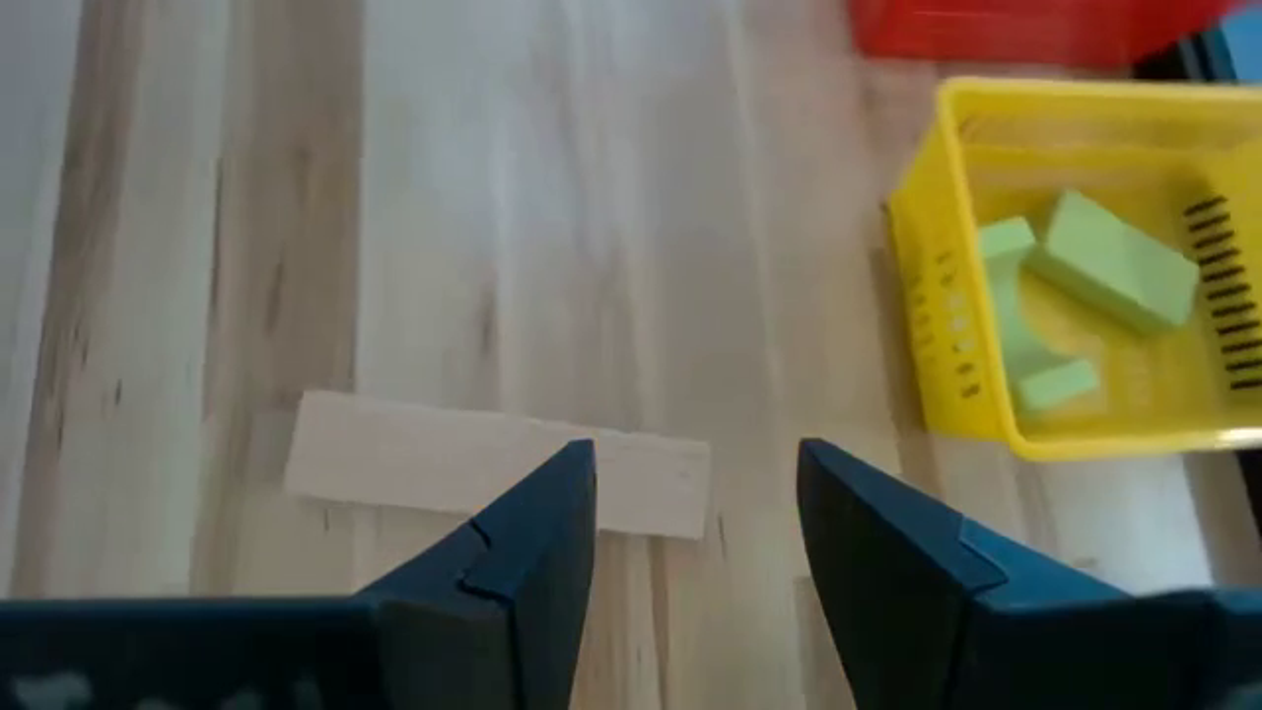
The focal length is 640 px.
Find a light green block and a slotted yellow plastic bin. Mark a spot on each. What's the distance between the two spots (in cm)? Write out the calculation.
Light green block: at (1050, 375), depth ~ 20.2 cm
Slotted yellow plastic bin: at (1146, 144), depth ~ 22.6 cm
Gap in the image plane ~ 9.6 cm
Depth gap = 22.6 - 20.2 = 2.4 cm
Distance = sqrt(gap in the image plane**2 + depth gap**2) = sqrt(9.6**2 + 2.4**2) = 9.9 cm
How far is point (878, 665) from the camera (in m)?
0.077
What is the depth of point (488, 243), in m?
0.216
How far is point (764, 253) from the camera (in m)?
0.232
